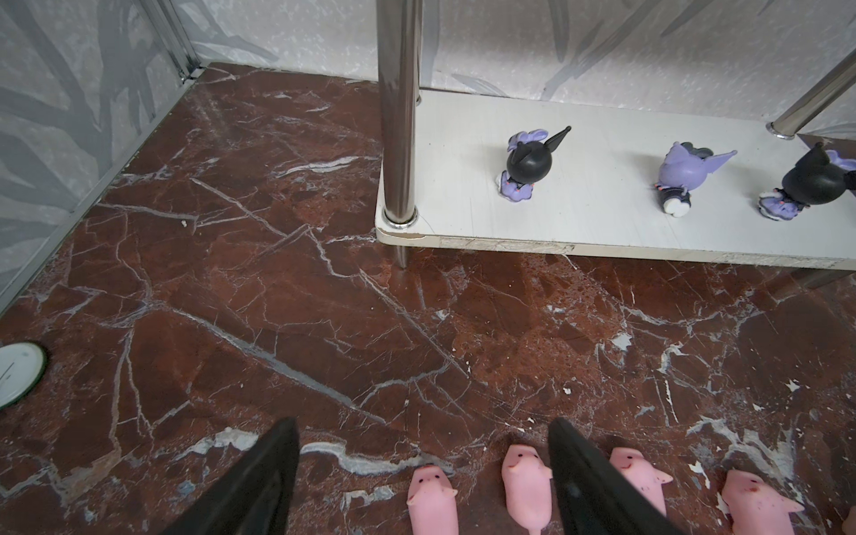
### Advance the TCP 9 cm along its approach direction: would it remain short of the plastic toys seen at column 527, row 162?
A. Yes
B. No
A.

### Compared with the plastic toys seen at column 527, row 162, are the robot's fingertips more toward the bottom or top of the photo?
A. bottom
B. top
A.

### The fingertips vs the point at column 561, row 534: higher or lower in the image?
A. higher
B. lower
A.

